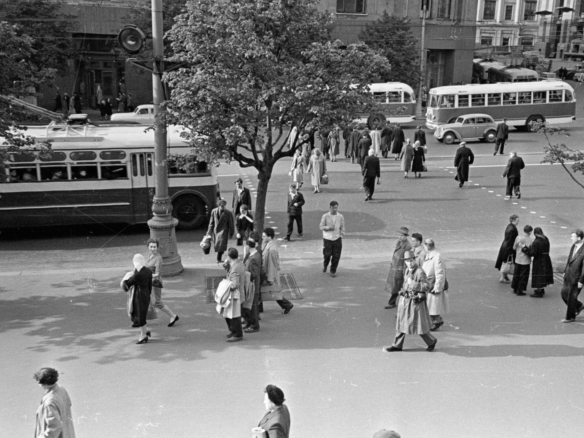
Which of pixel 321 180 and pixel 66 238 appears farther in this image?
pixel 321 180

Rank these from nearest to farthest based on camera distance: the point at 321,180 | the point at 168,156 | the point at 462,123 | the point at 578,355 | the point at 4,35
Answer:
the point at 578,355, the point at 4,35, the point at 168,156, the point at 321,180, the point at 462,123

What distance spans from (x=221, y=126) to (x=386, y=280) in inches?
169

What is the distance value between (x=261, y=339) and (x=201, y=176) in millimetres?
7639

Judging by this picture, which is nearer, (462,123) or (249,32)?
(249,32)

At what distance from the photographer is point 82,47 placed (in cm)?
4399

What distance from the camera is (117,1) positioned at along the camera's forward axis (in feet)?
142

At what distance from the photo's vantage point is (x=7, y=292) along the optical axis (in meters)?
12.8

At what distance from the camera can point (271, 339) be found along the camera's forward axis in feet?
34.2

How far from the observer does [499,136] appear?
27.4 metres

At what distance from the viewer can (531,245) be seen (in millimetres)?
11932

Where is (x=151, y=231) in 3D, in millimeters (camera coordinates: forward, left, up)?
(13375, 2684, -240)

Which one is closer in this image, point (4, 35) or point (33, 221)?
point (4, 35)

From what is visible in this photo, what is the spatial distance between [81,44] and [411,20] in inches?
873

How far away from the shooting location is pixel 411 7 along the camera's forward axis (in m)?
48.9

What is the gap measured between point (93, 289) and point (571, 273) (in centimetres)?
835

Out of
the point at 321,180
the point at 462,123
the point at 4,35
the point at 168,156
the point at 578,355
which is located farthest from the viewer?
the point at 462,123

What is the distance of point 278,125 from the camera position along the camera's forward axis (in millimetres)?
12503

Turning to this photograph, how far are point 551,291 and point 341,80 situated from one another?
545 cm

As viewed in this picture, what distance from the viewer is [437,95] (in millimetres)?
35241

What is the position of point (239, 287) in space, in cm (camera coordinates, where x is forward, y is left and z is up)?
(1006, 77, -100)

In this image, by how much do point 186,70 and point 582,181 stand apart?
16.1m

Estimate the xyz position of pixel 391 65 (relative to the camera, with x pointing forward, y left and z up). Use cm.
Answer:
(4306, -629, 970)
